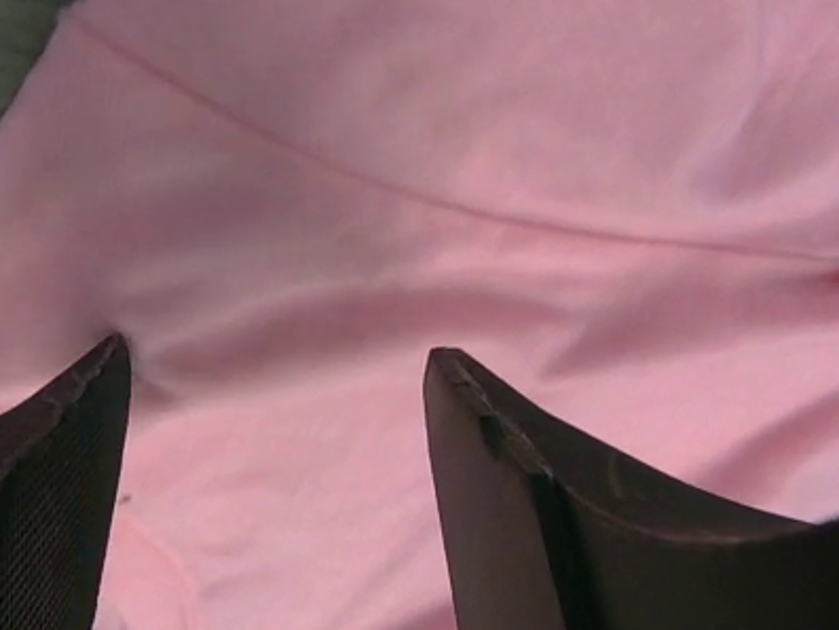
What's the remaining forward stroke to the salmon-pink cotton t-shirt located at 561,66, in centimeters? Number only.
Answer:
4.2
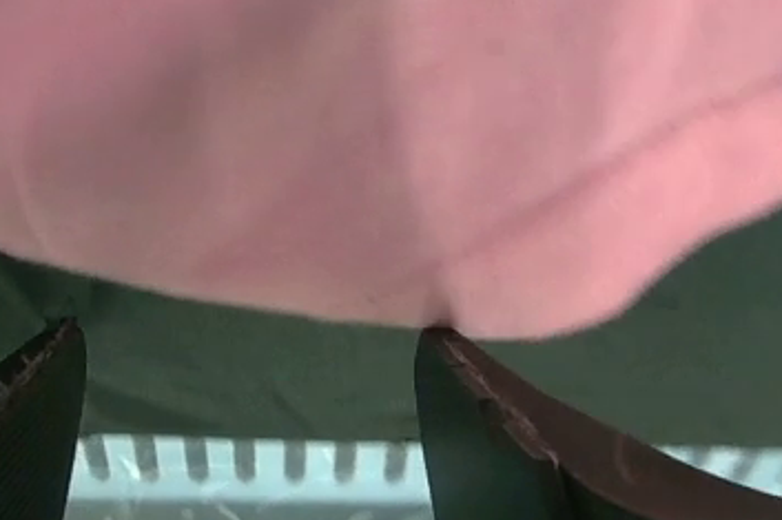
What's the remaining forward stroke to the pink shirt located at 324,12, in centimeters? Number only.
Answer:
2.2
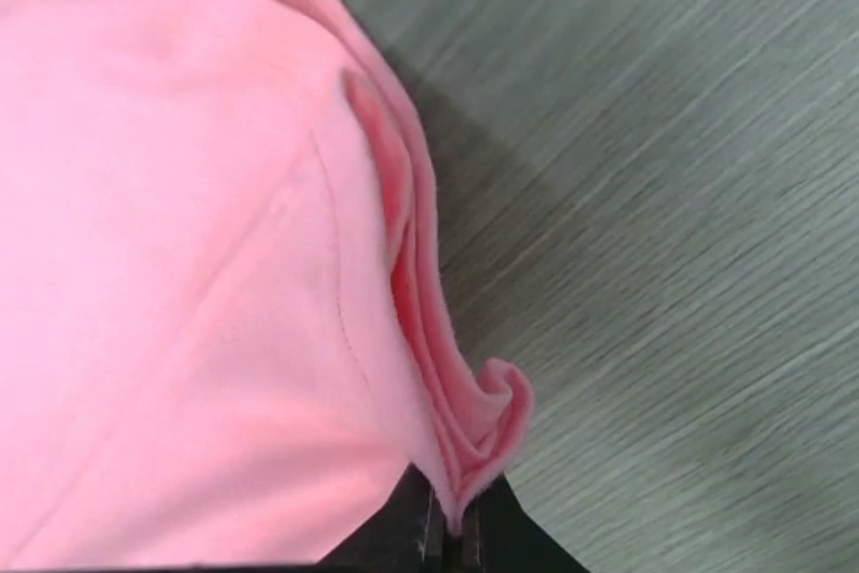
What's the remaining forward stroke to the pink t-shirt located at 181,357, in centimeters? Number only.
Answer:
7.4
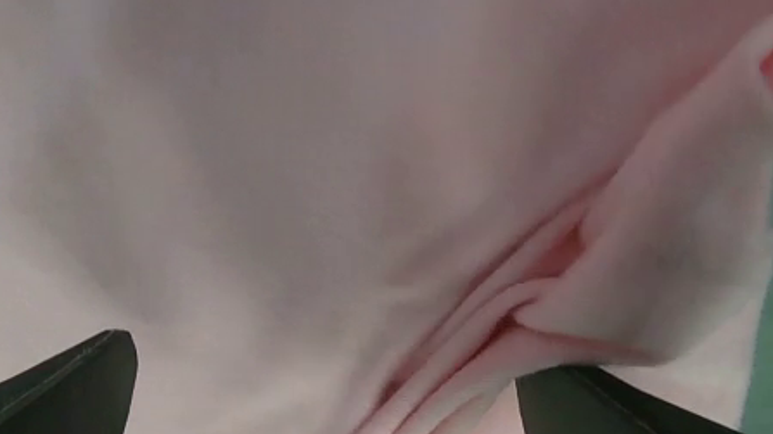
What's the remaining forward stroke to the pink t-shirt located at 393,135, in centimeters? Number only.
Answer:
1.8
